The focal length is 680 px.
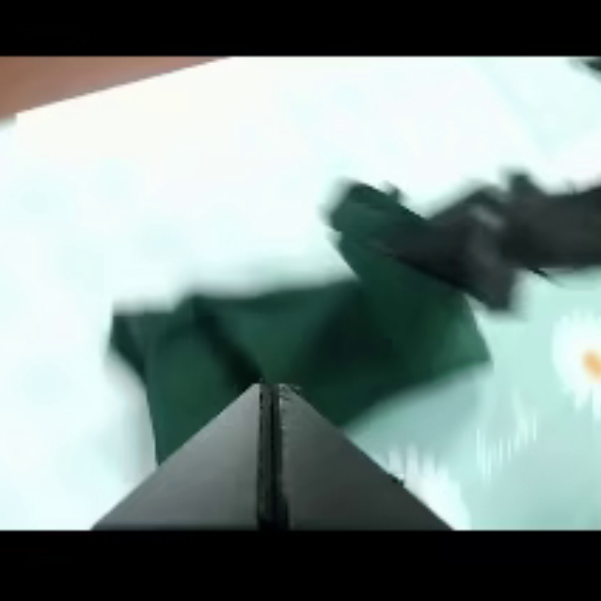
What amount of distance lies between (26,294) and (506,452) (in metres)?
0.46

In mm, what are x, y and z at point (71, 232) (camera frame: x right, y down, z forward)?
(-194, -58, 570)

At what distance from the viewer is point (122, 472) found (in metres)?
0.51

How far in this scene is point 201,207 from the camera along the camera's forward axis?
2.067ft

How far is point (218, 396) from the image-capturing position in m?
0.56

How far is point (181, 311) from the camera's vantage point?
22.87 inches

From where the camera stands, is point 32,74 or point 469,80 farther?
point 469,80

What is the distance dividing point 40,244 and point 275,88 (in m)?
0.31

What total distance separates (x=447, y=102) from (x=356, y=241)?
10.67 inches

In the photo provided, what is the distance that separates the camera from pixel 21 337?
0.52 meters

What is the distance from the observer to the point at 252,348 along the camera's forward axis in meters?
0.59

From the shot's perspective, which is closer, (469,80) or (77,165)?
(77,165)

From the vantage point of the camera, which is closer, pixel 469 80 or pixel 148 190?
pixel 148 190

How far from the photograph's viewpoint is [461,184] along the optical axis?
0.77m

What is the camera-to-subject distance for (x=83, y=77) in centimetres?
62.0

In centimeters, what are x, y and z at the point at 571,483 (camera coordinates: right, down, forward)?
(26.6, 18.0, 67.2)

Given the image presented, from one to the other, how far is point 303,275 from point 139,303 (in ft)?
0.52

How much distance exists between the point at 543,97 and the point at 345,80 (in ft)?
0.96

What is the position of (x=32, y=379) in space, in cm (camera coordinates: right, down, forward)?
(-20.5, 6.0, 51.1)

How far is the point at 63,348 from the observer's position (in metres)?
0.53

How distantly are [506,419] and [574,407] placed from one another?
0.290ft
